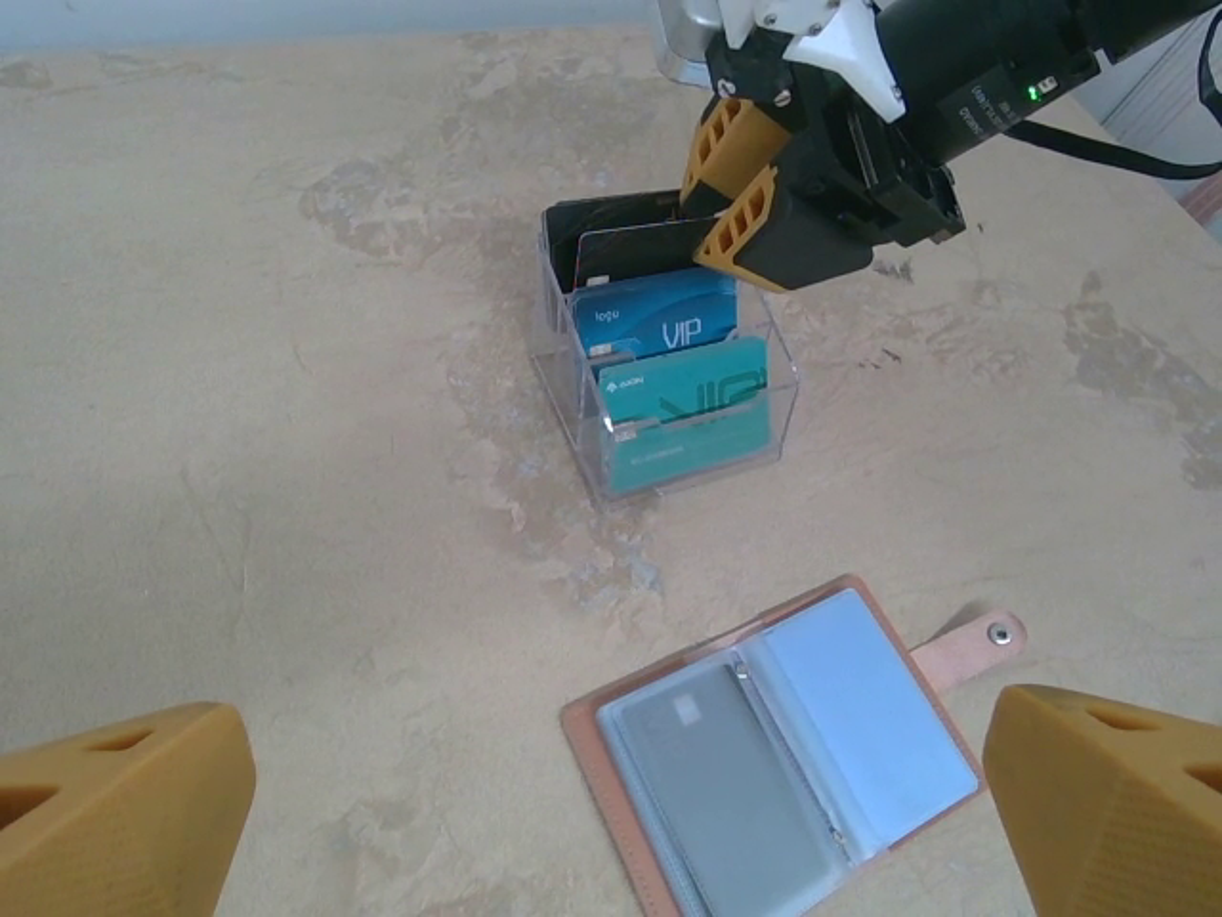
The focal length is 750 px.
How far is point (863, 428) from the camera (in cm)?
41.0
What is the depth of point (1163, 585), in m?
0.40
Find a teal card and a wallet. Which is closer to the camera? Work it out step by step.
Teal card: pixel (718, 381), depth ~ 35.2 cm
Wallet: pixel (791, 746), depth ~ 30.3 cm
Compare the depths: 30.3 < 35.2
Answer: wallet
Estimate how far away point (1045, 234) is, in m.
0.54
